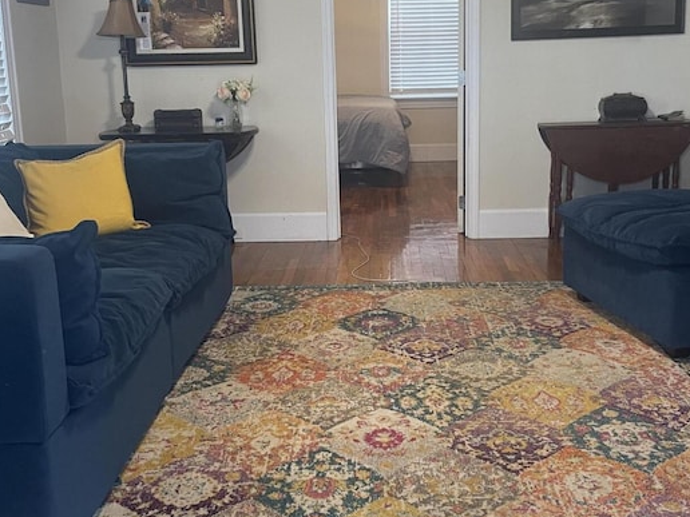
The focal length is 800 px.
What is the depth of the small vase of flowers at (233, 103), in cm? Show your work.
Endpoints: (235, 79), (235, 128)
True size ≈ 29.2 cm
Apparent size = 128 − 79 = 49 px
Distance = focal length × true size ÷ apparent size = 800 × 29.2 ÷ 49 = 476.7 cm
